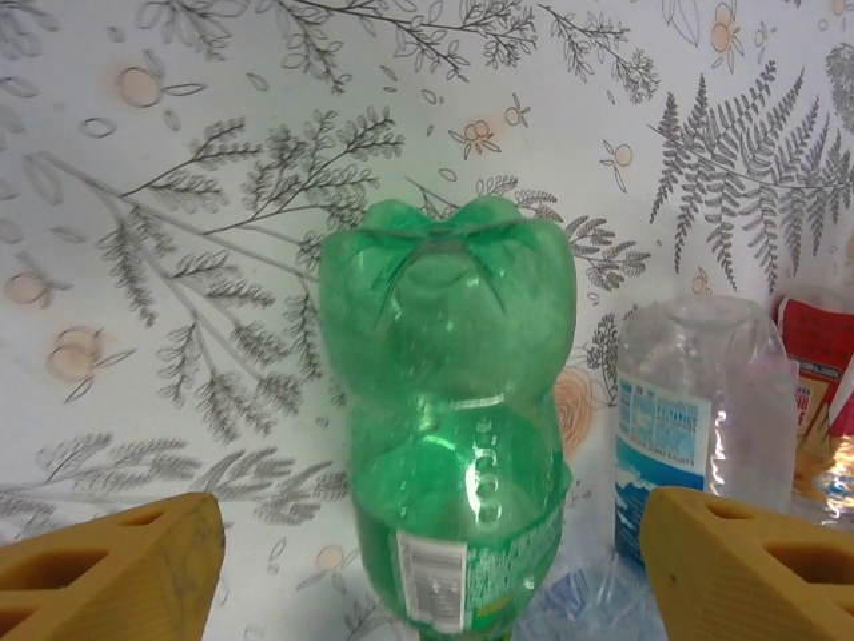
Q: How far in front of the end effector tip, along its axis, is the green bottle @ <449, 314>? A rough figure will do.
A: 3 cm.
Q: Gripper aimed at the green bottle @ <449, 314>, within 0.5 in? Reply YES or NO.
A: NO.
